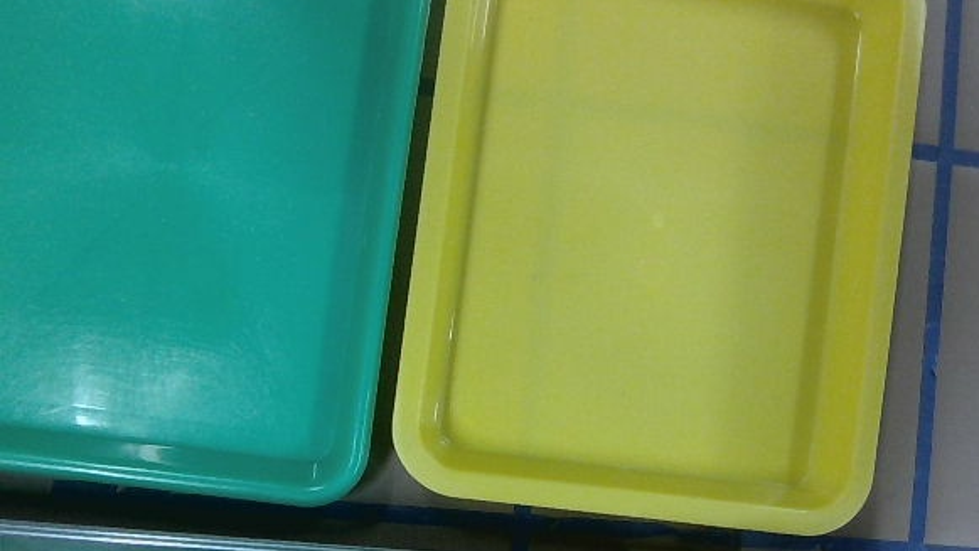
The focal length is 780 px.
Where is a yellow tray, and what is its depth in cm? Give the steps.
Pixel: (652, 295)
Opposite edges: (421, 210), (895, 264)
Size in pixels = √((895 - 421)² + (264 - 210)²) = 477 px
Actual size ≈ 26.1 cm
Distance from the camera = focal length × actual size / size in pixels = 780 × 26.1 / 477 = 42.7 cm
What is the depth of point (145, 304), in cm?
41.5
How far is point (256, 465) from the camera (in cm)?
41.2
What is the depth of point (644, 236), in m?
0.446
